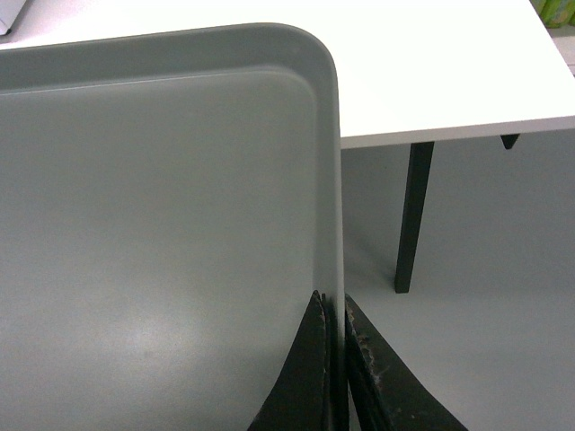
**Less than 0.2 metres between the lens and pixel (x=168, y=352)?**
Yes.

**How far are pixel (x=170, y=153) and pixel (x=285, y=274) from each other? A rough figure will do.**
0.07 metres.

**Which one is closer up, pixel (x=344, y=19) or pixel (x=197, y=216)?**
Pixel (x=197, y=216).

**Pixel (x=221, y=28) and pixel (x=285, y=274): which one is nearer to the camera?**
Pixel (x=285, y=274).

**Give me the depth of pixel (x=340, y=280). A rough figure will do.**
0.09 metres.

**How far back from the lens is pixel (x=170, y=153)? A rough figure will do.**
0.14 metres.

